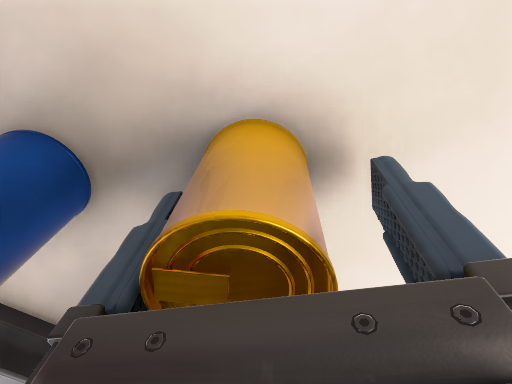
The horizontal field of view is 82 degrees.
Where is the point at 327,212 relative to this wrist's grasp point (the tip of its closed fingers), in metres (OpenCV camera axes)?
(0.034, 0.009, 0.032)

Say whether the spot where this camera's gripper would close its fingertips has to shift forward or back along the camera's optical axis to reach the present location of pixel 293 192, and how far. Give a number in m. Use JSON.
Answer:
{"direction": "back", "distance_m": 0.053}

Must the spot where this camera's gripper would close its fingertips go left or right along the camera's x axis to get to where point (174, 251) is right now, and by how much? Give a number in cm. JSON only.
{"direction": "left", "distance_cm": 3.5}

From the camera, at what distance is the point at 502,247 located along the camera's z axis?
191 mm

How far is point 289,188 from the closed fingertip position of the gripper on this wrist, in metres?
0.053

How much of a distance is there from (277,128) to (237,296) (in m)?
0.091

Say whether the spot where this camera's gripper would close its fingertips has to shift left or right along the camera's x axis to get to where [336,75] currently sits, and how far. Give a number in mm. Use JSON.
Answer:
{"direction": "right", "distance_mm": 30}

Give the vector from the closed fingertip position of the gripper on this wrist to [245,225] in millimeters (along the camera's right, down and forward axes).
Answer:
(-14, 6, -71)

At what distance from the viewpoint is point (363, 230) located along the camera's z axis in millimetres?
191

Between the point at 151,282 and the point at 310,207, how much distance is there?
5.8cm

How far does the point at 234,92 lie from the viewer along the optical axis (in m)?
0.153

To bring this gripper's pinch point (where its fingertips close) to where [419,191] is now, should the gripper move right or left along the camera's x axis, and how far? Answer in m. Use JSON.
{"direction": "right", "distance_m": 0.048}

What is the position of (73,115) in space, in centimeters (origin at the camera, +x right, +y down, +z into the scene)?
(-10.2, -4.3, 16.4)

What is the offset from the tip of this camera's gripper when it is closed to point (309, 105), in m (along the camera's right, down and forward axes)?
(0.017, -0.049, 0.001)

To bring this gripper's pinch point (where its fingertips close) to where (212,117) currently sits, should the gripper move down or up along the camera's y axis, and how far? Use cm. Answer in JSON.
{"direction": "up", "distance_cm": 4.4}

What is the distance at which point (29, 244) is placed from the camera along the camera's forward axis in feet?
0.462

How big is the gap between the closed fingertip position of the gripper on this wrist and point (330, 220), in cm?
5.3

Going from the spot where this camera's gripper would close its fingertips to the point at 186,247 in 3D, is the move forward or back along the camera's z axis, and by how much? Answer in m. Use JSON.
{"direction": "back", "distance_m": 0.066}

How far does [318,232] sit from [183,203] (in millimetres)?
45

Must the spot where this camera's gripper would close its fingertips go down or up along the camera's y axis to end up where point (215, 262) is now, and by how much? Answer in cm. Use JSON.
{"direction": "down", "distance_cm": 1.8}
